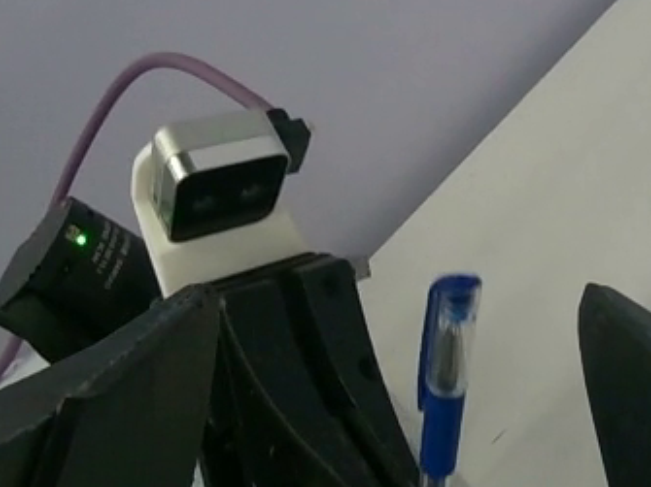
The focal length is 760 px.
Along the viewing direction, how far away is point (521, 466)?
[1] 100 cm
[2] 55 cm
[2]
Along the viewing direction, how far away is point (82, 92)?
[1] 33 cm
[2] 67 cm
[3] 16 cm
[4] 138 cm
[2]
Along the viewing direction, how far away is point (201, 86)?
[1] 71 cm
[2] 209 cm
[3] 122 cm
[1]
Along the viewing direction, how far away is point (32, 268)?
[1] 61 cm
[2] 119 cm
[3] 32 cm
[4] 231 cm
[3]
Along the viewing direction, how far away is point (513, 177)?
[1] 74 cm
[2] 106 cm
[1]
